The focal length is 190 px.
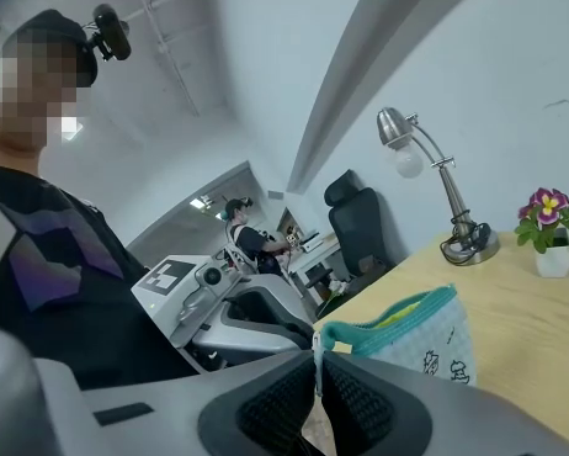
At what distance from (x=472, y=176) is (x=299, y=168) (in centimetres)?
148.5

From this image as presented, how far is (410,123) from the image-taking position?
26.6 centimetres

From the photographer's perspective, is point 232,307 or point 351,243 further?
point 351,243

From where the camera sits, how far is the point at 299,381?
0.076 meters

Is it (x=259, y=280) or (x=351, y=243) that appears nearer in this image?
(x=259, y=280)

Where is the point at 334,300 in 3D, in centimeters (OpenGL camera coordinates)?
(34.2, -50.2, -119.6)

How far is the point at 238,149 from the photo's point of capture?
259.4cm

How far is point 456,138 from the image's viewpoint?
1.474 ft

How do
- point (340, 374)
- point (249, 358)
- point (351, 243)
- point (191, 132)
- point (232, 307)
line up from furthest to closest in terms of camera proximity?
point (191, 132)
point (351, 243)
point (232, 307)
point (249, 358)
point (340, 374)

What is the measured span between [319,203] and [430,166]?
4.605 feet

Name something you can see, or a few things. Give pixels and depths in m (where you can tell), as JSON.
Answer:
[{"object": "pouch", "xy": [431, 338]}, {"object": "wooden table", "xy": [565, 314]}, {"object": "desk lamp", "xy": [456, 197], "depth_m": 0.336}]

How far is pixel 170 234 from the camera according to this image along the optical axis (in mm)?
3645

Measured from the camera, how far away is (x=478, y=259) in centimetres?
28.6

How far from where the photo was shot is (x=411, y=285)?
0.391 metres

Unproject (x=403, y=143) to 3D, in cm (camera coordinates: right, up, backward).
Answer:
(19.4, 15.1, -26.9)

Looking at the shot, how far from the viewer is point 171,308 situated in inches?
6.25

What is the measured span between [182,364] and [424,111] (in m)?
0.897

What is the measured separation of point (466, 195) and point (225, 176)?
267.0cm
